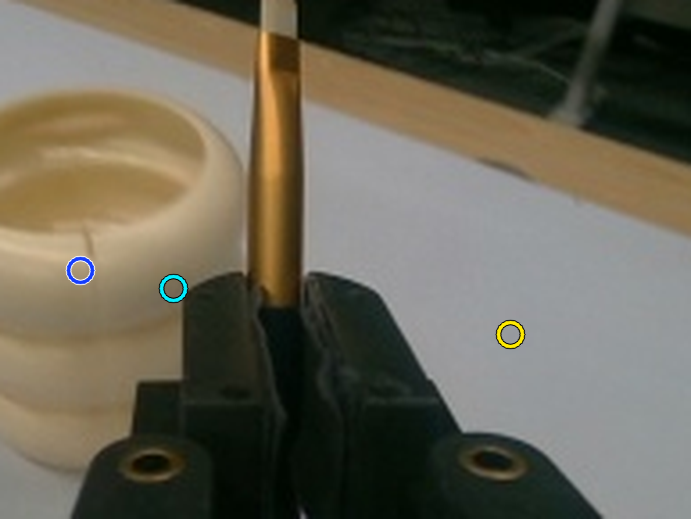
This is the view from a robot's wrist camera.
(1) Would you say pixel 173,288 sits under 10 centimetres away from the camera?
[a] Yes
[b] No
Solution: b
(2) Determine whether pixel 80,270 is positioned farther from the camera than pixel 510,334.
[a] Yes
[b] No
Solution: b
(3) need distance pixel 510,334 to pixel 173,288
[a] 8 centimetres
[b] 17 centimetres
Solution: b
